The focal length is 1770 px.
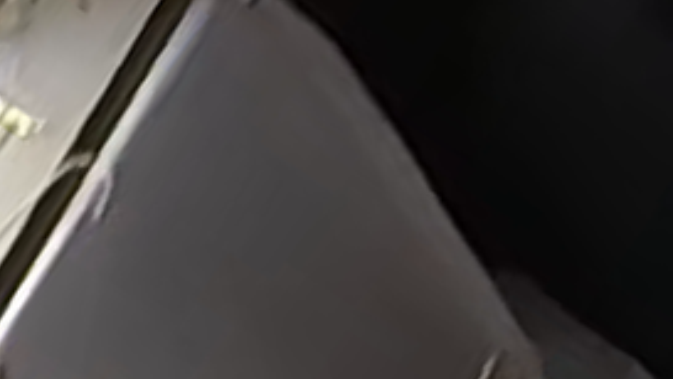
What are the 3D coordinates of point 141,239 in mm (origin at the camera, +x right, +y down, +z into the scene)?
(-45, 12, 409)

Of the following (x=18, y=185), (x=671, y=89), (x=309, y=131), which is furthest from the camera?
(x=671, y=89)

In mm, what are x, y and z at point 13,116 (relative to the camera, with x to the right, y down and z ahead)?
(-70, -16, 385)

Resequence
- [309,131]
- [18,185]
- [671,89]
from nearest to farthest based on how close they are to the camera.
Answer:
1. [18,185]
2. [309,131]
3. [671,89]

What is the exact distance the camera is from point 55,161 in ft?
1.262

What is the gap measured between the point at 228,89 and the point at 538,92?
25.1 centimetres

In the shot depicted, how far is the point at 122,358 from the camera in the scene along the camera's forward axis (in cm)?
40.8

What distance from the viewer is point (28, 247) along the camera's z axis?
1.264 feet

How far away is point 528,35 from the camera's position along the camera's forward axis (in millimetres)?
639

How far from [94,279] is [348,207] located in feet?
0.245

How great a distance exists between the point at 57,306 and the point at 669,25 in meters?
0.302

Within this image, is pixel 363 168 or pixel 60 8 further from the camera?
pixel 363 168

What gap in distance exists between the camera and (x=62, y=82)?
38.6 cm

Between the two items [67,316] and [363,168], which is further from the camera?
[363,168]

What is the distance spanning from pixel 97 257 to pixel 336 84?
0.074 m

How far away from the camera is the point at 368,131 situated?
0.440 m

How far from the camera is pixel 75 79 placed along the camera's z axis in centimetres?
38.6

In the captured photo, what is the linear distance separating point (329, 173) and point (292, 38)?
39 millimetres

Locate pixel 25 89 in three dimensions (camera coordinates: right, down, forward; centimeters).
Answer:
(-6.8, -2.2, 38.7)

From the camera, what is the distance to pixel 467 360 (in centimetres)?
48.1

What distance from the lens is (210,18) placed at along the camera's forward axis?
1.333 ft

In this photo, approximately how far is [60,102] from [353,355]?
0.116 meters

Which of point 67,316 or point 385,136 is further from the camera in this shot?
point 385,136
